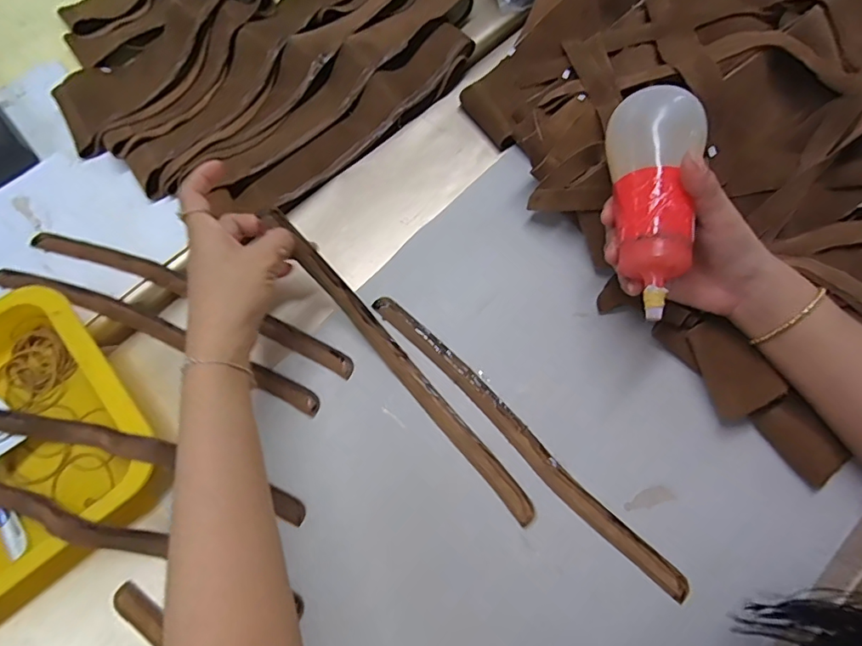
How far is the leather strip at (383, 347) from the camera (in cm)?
40.4
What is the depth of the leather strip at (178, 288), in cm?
45.4
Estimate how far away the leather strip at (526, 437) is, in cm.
40.3
